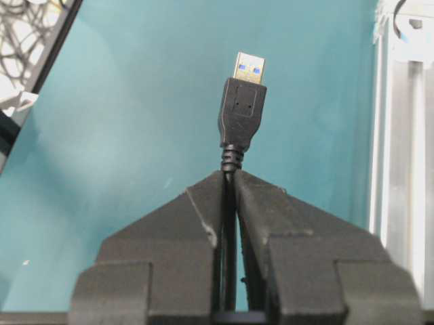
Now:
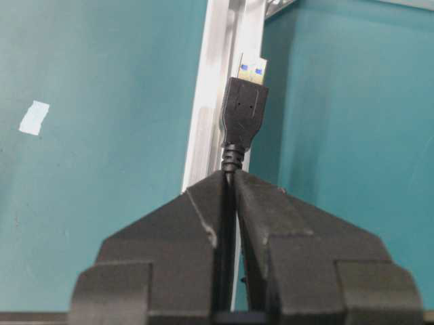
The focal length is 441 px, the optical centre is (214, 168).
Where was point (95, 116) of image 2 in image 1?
[280, 166]
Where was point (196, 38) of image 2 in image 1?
[368, 92]
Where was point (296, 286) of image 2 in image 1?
on the gripper
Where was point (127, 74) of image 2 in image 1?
[306, 127]
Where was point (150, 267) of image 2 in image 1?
on the gripper
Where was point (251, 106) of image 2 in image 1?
moved
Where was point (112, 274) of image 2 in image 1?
on the gripper
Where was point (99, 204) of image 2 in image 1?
hidden
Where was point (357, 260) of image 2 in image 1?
on the gripper
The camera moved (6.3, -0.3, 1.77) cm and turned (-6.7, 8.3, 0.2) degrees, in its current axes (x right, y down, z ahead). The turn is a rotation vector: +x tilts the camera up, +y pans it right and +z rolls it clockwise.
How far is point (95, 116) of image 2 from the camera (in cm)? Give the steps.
Match in image 1: (280, 166)
Lens distortion: small
Without the rotation = (280, 166) rotated by (6.7, -8.3, -0.2) degrees = (216, 114)
Disparity in x = 216 - 95 = 121 px
Pixels from centre = 216 - 214 = 2 px
Depth = (focal length * move right - pixels from centre * move ahead) / disparity = (441 * 6.3 - 2 * 1.77) / 121 = (2778.3 - 3.54) / 121 = 2774.76 / 121 = 22.9 cm
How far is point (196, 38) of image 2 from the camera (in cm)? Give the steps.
Match in image 1: (368, 92)
Lens distortion: small
Without the rotation = (368, 92) rotated by (6.7, -8.3, -0.2) degrees = (302, 41)
Disparity in x = 302 - 196 = 106 px
Pixels from centre = 302 - 214 = 88 px
Depth = (focal length * move right - pixels from centre * move ahead) / disparity = (441 * 6.3 - 88 * 1.77) / 106 = (2778.3 - 155.76) / 106 = 2622.54 / 106 = 24.7 cm
